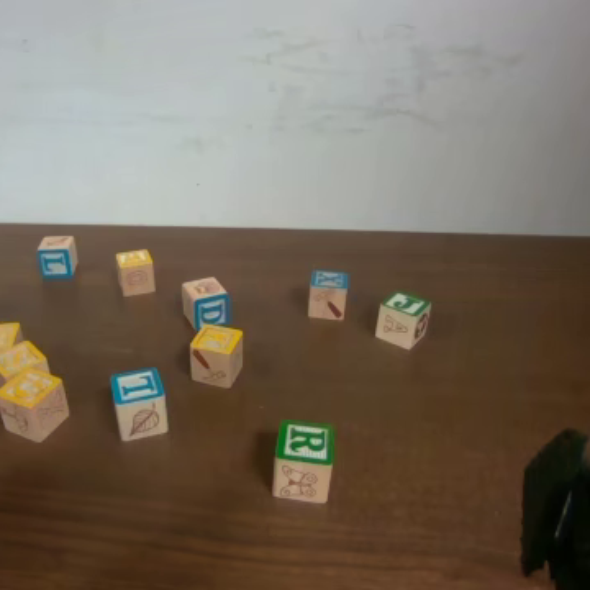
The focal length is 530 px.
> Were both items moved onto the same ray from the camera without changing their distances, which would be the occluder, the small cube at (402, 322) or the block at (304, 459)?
the block
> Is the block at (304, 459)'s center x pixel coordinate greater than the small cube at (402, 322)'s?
no
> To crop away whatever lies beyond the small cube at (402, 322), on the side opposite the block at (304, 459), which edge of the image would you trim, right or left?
right
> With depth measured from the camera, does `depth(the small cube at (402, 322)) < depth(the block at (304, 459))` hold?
no
